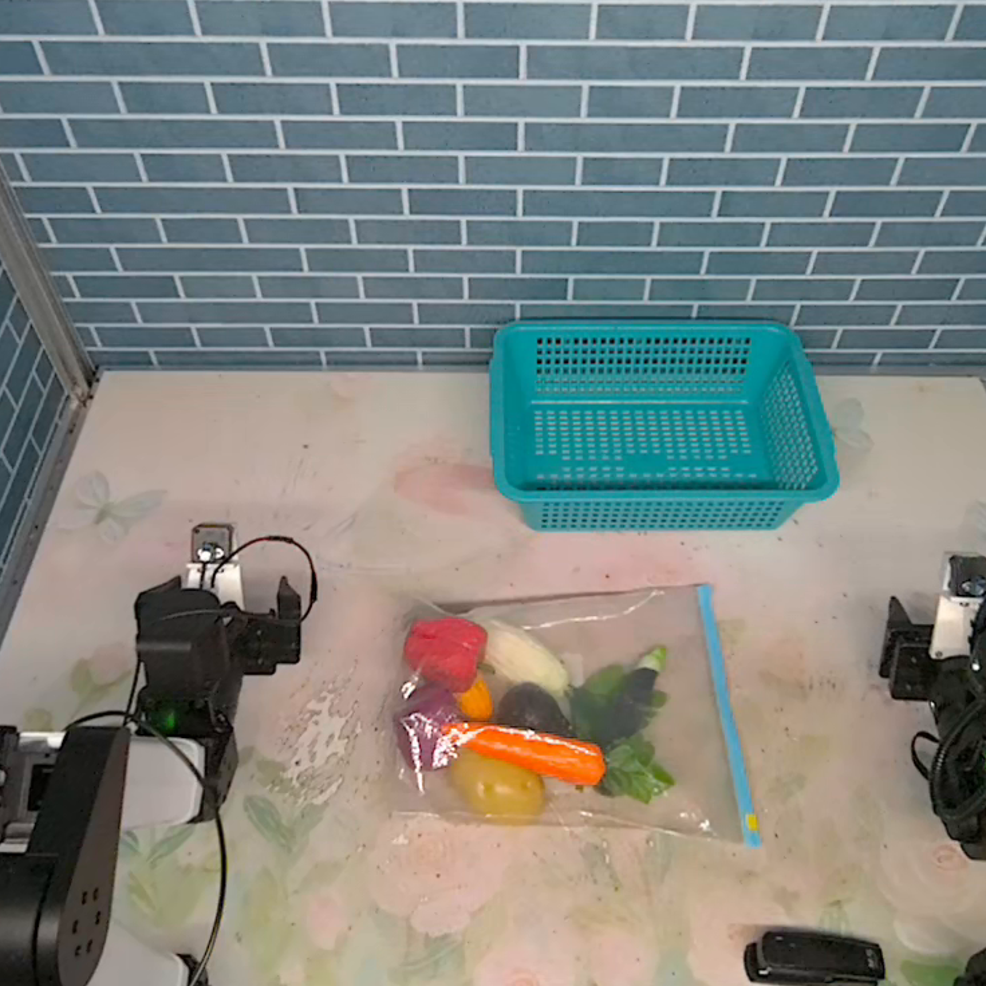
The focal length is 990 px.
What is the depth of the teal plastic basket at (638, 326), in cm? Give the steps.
Edges: (489, 334), (787, 318)
Physical size ~ 34.3 cm
Apparent size = sqrt((787 - 489)**2 + (334 - 318)**2) = 298 px
Distance from the camera = focal length * physical size / apparent size = 990 * 34.3 / 298 = 113.9 cm
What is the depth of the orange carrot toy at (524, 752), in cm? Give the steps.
Edges: (442, 734), (607, 771)
Physical size ~ 14.5 cm
Apparent size = sqrt((607 - 442)**2 + (771 - 734)**2) = 169 px
Distance from the camera = focal length * physical size / apparent size = 990 * 14.5 / 169 = 84.9 cm
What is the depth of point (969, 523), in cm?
110.3
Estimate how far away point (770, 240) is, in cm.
112.0
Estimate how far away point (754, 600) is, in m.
1.030
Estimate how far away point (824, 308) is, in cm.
119.6
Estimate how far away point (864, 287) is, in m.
1.179
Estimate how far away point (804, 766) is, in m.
0.921
